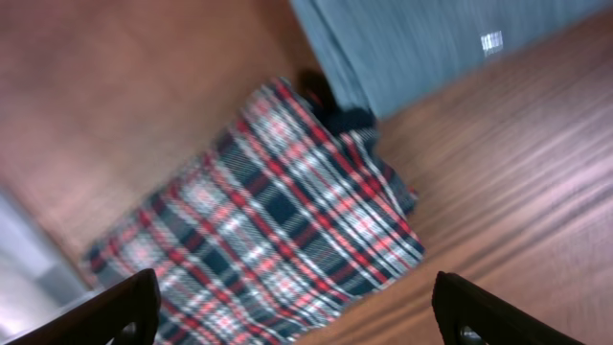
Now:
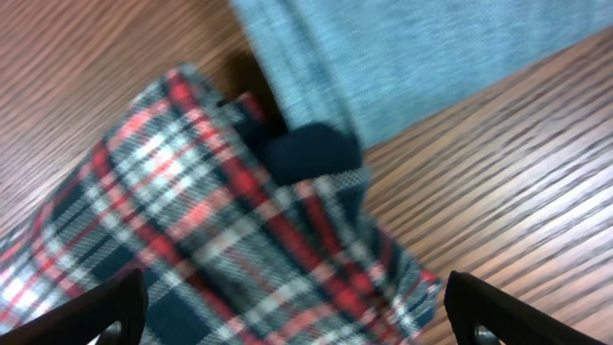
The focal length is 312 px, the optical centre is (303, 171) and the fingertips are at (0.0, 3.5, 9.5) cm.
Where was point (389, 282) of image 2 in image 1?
[387, 184]
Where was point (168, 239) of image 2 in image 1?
[280, 163]
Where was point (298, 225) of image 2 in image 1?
[344, 155]
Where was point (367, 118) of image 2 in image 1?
[376, 102]
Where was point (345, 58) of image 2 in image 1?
[365, 74]
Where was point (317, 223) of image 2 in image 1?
[353, 154]
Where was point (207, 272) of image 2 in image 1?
[299, 179]
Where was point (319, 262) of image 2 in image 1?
[355, 173]
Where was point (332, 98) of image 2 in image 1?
[360, 94]
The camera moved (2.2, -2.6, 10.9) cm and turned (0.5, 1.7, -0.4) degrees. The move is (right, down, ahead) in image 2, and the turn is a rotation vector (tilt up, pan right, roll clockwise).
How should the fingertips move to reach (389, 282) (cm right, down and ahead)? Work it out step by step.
Same point in image 1: (387, 184)
Lens distortion: small
Without the rotation = (387, 184) rotated by (-0.5, -1.7, 0.4) degrees = (377, 187)
Parallax in y = 187 - 282 = -95 px
Pixels from centre = 187 - 171 = 16 px
Depth = (focal length × move down - pixels from centre × move ahead) / parallax = (312 × (-2.6) - 16 × 10.9) / (-95) = (-811.2 - 174.4) / (-95) = -985.6 / (-95) = 10.4 cm
Right of the camera = (x - centre x) × depth / focal length = (389 - 303) × 10.4 / 312 = 2.9 cm
Down from the camera = (y - centre y) × depth / focal length = (282 - 171) × 10.4 / 312 = 3.7 cm
From the fingertips = (right, down, depth) - fingertips = (2.9, 3.7, 10.4) - (0.0, 3.5, 9.5) = (2.9, 0.2, 0.9) cm
Would closing now pinch that exact spot? maybe
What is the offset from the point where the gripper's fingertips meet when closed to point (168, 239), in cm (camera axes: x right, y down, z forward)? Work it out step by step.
Same point in image 1: (280, 163)
Lens distortion: small
Without the rotation = (280, 163) rotated by (-0.5, -1.7, 0.4) degrees = (271, 166)
Parallax in x = 271 - 168 = 103 px
Pixels from centre = 271 - 303 = -32 px
Depth = (focal length × move right - pixels from centre × move ahead) / parallax = (312 × 2.2 - (-32) × 10.9) / 103 = (686.4 - (-348.8)) / 103 = 1035.2 / 103 = 10.1 cm
Right of the camera = (x - centre x) × depth / focal length = (168 - 303) × 10.1 / 312 = -4.4 cm
Down from the camera = (y - centre y) × depth / focal length = (239 - 171) × 10.1 / 312 = 2.2 cm
From the fingertips = (right, down, depth) - fingertips = (-4.4, 2.2, 10.1) - (0.0, 3.5, 9.5) = (-4.4, -1.3, 0.6) cm
Would closing now pinch that exact spot? maybe
